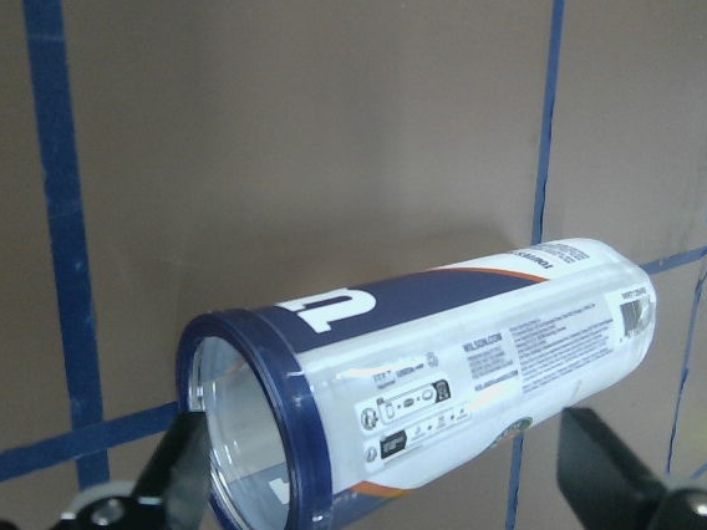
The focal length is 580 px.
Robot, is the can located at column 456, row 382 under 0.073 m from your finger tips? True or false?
True
